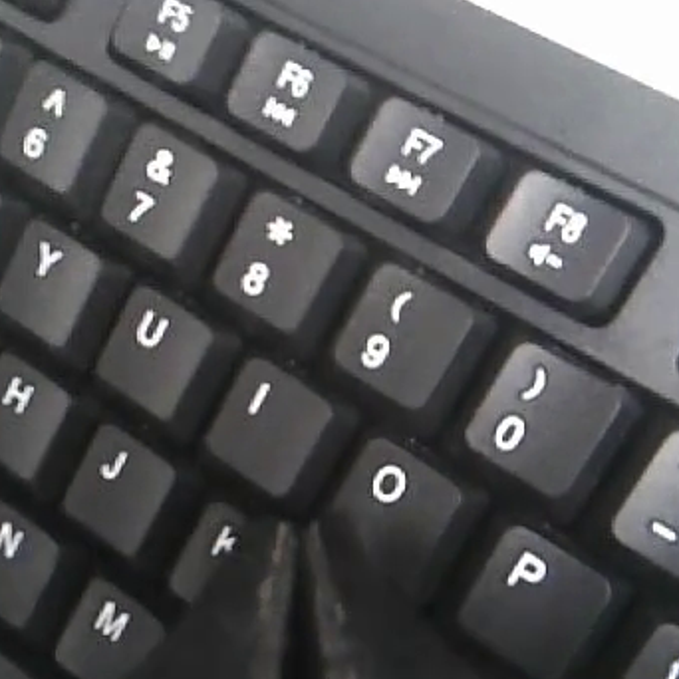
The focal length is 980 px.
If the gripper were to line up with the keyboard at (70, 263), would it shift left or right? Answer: Should be left.
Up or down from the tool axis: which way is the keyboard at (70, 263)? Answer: Move the gripper up.
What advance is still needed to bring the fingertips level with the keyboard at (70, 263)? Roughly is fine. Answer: 3 centimeters from the fingertips.
